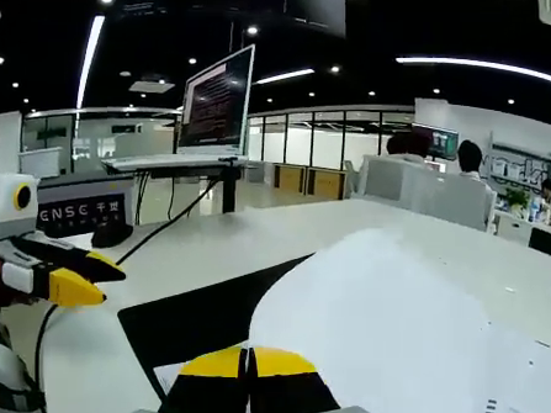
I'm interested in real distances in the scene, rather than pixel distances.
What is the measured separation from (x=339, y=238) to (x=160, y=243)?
0.355 m

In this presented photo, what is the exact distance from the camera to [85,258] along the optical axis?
0.663 feet

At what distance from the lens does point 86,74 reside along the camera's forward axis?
3.283 m

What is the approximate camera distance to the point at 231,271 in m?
0.339

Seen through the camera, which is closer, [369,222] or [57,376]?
[57,376]

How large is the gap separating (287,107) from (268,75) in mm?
1250

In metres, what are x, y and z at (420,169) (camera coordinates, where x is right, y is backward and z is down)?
(0.713, -1.121, -0.196)

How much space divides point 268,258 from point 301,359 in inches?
12.29

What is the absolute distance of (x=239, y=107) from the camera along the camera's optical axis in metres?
0.493

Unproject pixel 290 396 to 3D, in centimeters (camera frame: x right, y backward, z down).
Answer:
(0.6, -6.3, 5.7)

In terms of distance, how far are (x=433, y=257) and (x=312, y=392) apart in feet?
1.657

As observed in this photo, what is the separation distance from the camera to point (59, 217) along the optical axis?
1.182 m

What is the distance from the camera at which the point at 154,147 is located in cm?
530.7

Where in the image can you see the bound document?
(467,400)

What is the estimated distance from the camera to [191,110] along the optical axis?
2.211ft

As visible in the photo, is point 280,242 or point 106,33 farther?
point 106,33

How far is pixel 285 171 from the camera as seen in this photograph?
593.9cm

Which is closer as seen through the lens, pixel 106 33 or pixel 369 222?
pixel 369 222
